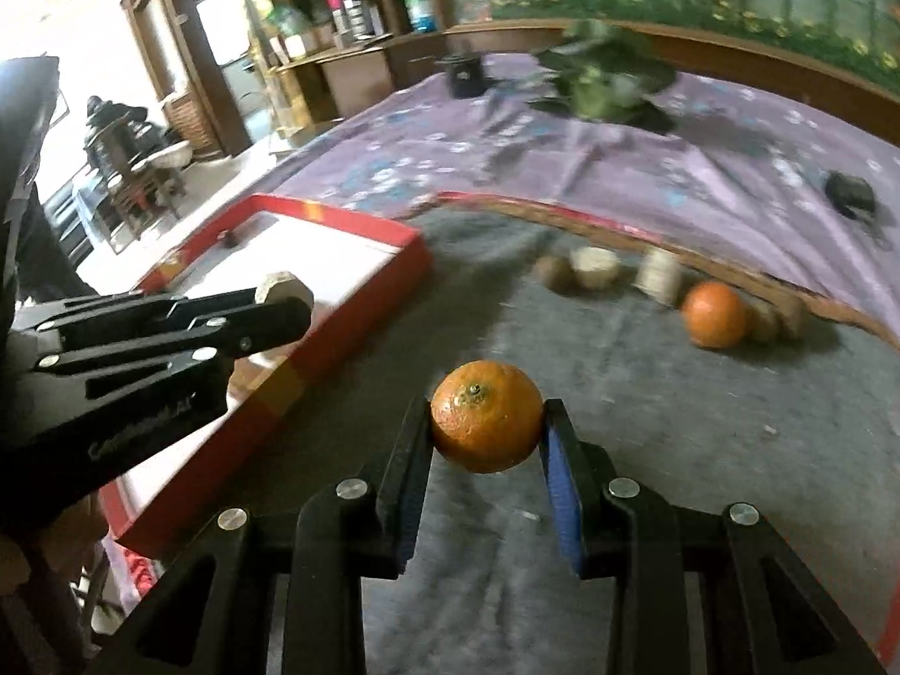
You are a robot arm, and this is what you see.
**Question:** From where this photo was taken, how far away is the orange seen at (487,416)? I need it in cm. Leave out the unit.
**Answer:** 10.5

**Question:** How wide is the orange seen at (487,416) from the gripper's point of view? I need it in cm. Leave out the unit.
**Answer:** 3.2

